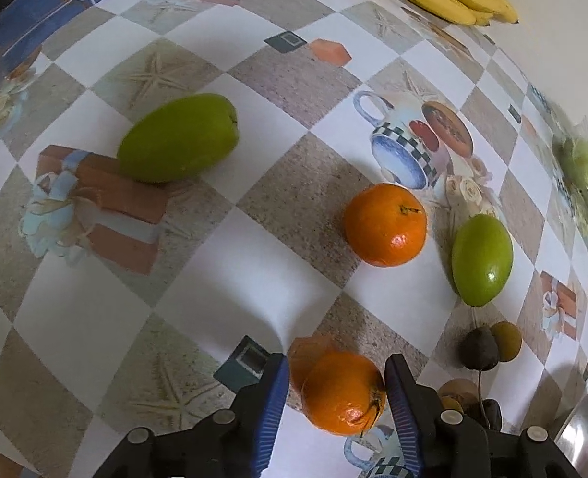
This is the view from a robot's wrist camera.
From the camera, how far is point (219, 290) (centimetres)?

12.6

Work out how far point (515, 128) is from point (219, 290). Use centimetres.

30.6

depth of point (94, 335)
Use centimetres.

10.6

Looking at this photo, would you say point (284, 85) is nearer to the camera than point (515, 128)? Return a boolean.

true

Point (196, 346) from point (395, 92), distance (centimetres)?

19.8

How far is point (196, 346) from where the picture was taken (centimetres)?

11.7

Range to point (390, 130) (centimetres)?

17.2

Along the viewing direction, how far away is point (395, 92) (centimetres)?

18.3

